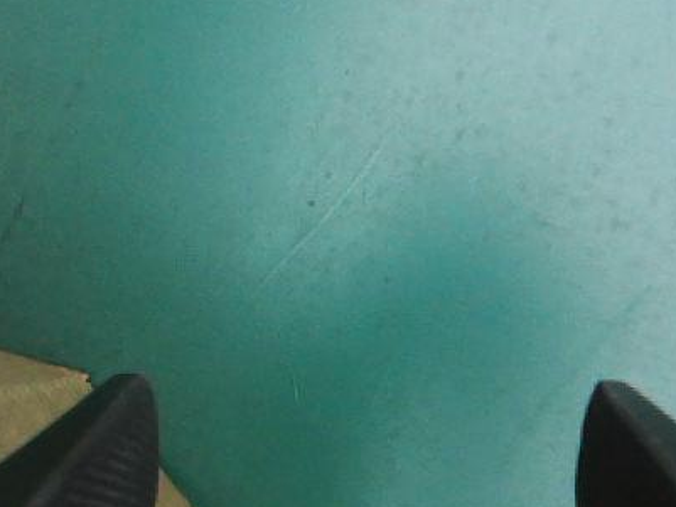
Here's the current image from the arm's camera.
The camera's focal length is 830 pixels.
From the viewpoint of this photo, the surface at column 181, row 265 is 25.1 cm away.
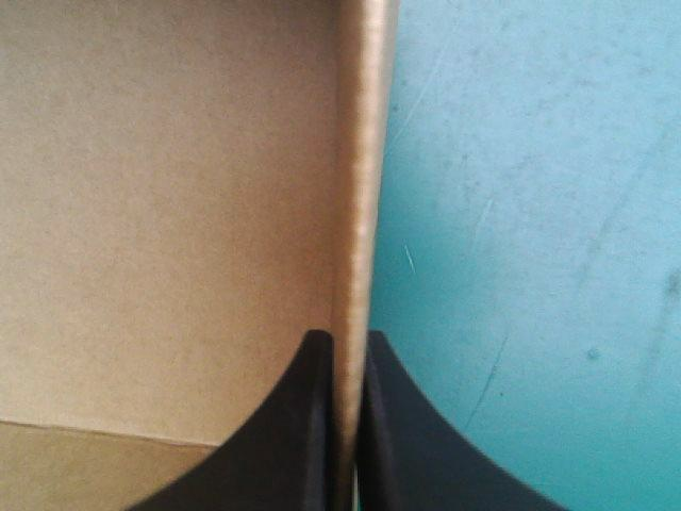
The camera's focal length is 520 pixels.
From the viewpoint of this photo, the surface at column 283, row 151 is 18.8 cm away.
